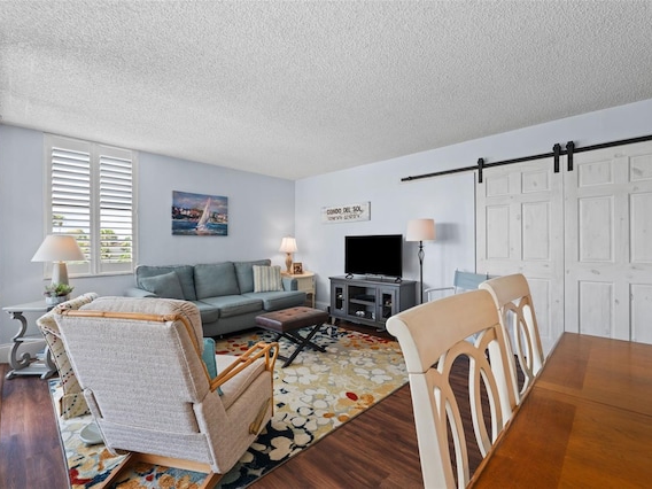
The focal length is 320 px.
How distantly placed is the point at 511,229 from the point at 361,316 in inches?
86.8

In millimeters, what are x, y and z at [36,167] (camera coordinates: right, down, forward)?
(-3109, -833, 3520)

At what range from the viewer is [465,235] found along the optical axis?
3.85m

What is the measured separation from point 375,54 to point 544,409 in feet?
6.86

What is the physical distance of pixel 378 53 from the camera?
6.72 feet

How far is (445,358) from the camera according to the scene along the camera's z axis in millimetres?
774

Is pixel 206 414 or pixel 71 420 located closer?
pixel 206 414

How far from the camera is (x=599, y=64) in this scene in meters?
2.15

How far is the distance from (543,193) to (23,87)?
472 centimetres

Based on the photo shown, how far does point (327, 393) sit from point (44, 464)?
1.76 meters

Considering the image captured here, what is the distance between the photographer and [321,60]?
213cm

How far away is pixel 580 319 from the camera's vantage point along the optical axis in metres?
3.01

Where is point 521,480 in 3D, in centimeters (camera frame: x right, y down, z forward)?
(37, 45, 59)

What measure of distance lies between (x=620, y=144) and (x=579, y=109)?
47 cm

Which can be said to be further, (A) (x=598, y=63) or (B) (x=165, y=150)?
(B) (x=165, y=150)

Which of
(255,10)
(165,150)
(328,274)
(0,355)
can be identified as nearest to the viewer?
(255,10)

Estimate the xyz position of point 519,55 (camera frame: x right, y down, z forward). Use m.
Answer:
(1.27, -1.24, 2.05)

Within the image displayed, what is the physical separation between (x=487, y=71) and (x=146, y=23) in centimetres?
220

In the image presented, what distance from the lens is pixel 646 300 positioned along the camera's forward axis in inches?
105

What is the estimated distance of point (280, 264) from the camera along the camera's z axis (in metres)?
5.84

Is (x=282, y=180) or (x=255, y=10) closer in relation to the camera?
(x=255, y=10)

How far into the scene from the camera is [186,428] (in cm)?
145

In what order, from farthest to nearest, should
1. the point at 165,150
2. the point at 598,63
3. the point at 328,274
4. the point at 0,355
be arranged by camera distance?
the point at 328,274, the point at 165,150, the point at 0,355, the point at 598,63
